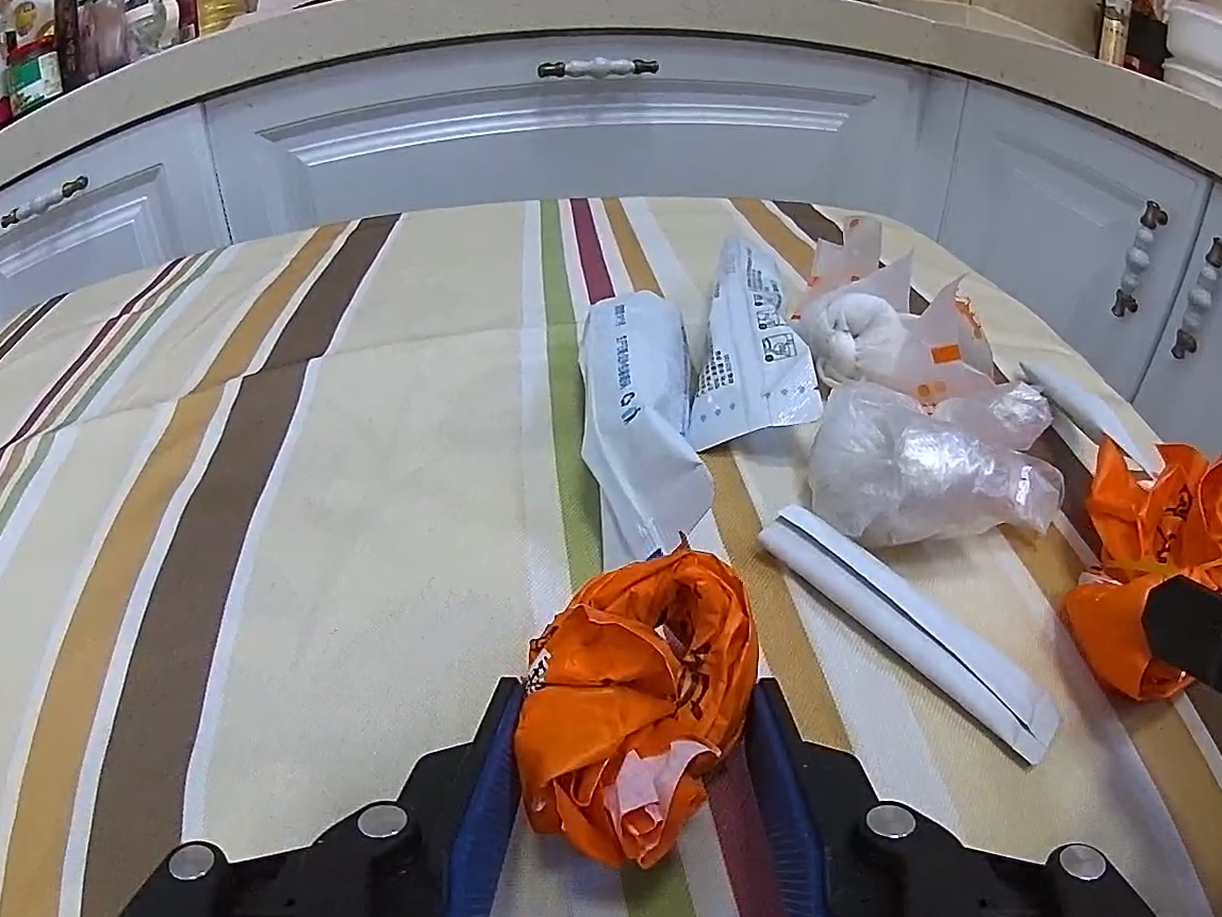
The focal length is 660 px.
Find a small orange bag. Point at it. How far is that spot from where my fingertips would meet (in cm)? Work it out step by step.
Where the fingertips would meet: at (640, 707), depth ~ 13.1 cm
Small orange bag: at (641, 682), depth ~ 10.5 cm
Forward = object depth - fingertip depth = 10.5 - 13.1 = -2.6 cm
Right of the fingertips ~ 0.0 cm
Down from the fingertips ~ -1.1 cm
Straight-line distance = sqrt(forward**2 + right**2 + down**2) = sqrt((-2.6)**2 + 0.0**2 + (-1.1)**2) = 2.8 cm
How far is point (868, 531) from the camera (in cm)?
16.0
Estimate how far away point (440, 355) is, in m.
0.240
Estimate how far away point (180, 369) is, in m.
0.244
